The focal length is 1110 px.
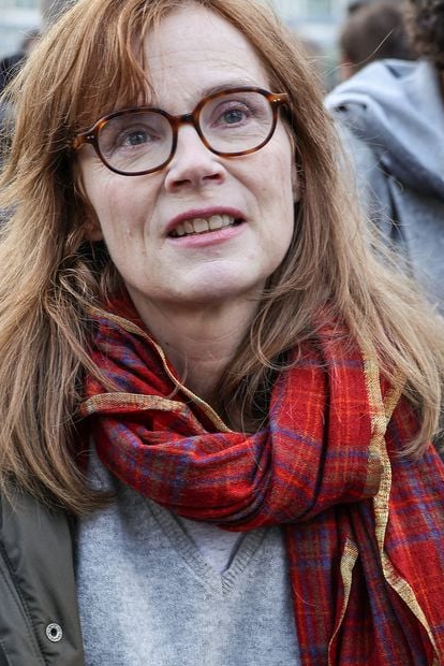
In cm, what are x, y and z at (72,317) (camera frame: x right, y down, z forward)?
(-28, -3, 204)

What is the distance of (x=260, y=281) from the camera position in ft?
6.62

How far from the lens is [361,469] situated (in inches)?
73.1

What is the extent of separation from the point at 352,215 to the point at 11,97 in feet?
2.40

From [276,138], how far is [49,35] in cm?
45

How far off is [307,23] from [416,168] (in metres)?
12.0

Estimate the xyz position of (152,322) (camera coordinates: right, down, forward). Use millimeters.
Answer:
(-129, -19, 2060)

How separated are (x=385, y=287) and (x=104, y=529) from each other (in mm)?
726

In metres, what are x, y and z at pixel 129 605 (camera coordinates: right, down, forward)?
(-0.15, 0.45, 1.84)

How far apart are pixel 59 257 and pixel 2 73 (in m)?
0.80

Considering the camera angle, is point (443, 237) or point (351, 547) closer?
point (351, 547)

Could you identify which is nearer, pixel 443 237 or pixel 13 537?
pixel 13 537

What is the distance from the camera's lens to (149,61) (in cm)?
187

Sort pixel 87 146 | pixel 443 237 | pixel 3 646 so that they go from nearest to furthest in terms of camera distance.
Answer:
1. pixel 3 646
2. pixel 87 146
3. pixel 443 237

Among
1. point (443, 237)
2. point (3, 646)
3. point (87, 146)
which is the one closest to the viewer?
point (3, 646)

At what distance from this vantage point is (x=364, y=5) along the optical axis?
475 cm

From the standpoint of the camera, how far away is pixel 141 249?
1909 millimetres

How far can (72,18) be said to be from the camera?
1.95m

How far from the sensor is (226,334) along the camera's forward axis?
2042mm

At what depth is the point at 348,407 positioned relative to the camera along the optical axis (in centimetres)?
189

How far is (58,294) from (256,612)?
682 millimetres

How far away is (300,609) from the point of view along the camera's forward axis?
1.86m
